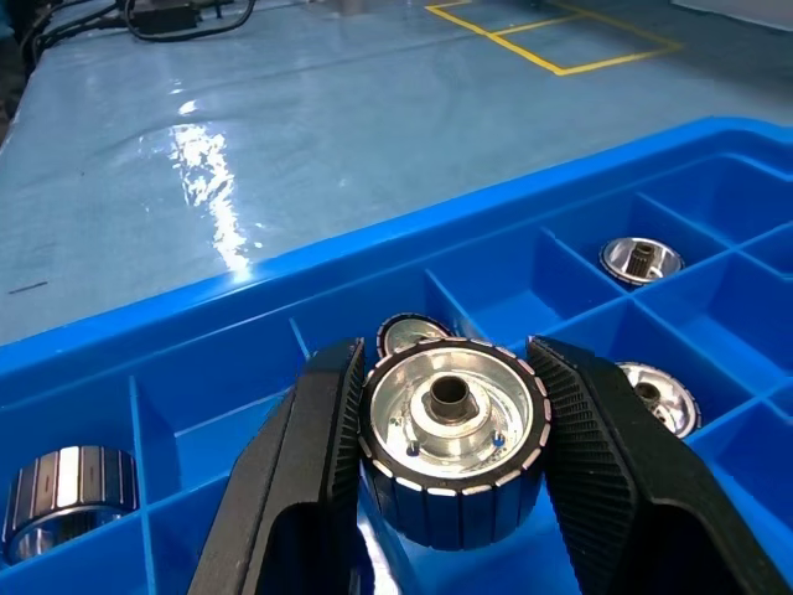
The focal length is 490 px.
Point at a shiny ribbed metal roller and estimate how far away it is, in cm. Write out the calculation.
Position in the image: (455, 412)
Edges: (455, 337), (455, 549)
Size in pixels = 549 − 337 = 212 px
Real size ≈ 3.8 cm
Depth = focal length × real size / size in pixels = 490 × 3.8 / 212 = 8.8 cm
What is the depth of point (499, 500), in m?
0.076
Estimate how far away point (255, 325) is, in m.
0.165
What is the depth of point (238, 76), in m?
0.551
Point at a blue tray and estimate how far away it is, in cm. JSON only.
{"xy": [169, 378], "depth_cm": 16.2}
